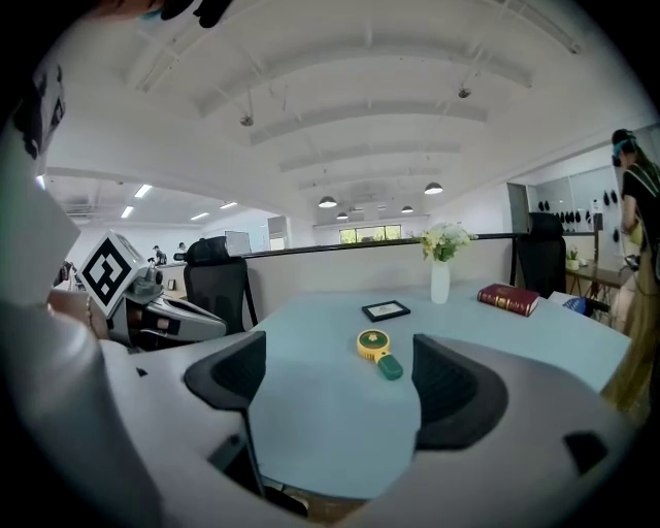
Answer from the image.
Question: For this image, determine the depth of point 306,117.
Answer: 249.2 centimeters.

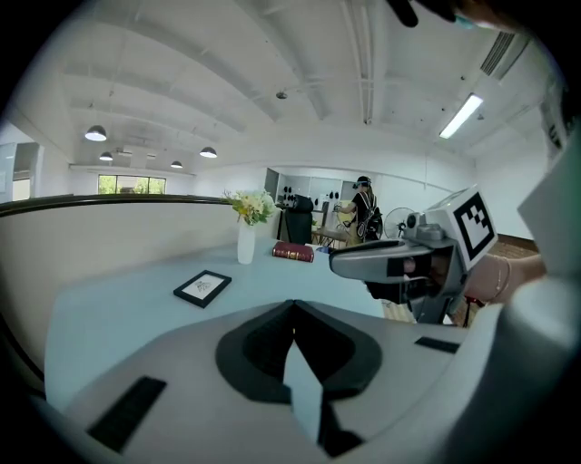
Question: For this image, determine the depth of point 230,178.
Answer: 437.9 centimeters.

